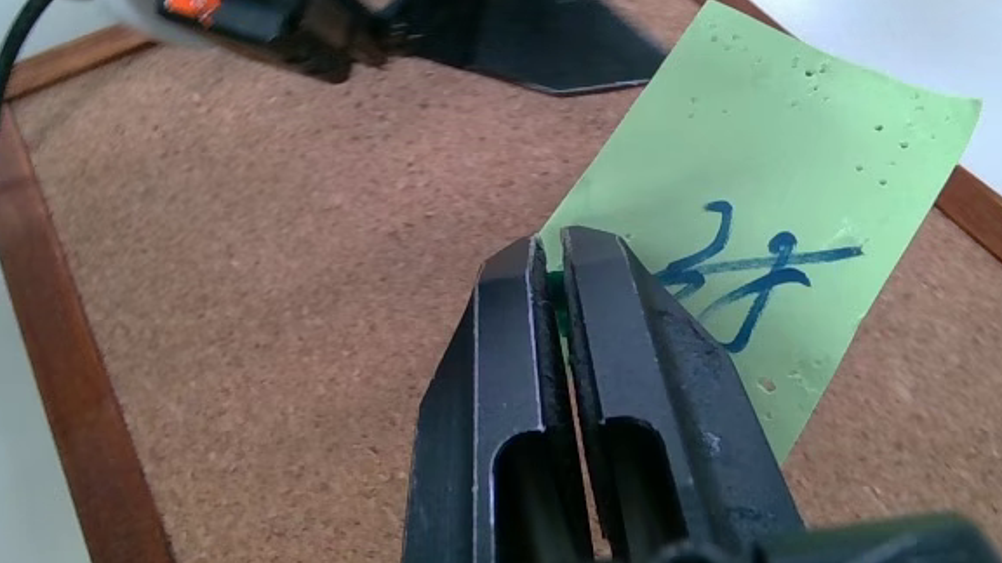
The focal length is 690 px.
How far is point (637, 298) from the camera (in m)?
0.077
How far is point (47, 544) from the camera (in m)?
0.174
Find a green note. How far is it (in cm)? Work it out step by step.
Position in the image: (771, 174)
Endpoints: (618, 130), (884, 283)
Apparent size = √((884 - 618)² + (283 - 130)²) = 307 px
Physical size ≈ 4.8 cm
Distance = focal length × physical size / apparent size = 690 × 4.8 / 307 = 10.8 cm
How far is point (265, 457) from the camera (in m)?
0.189
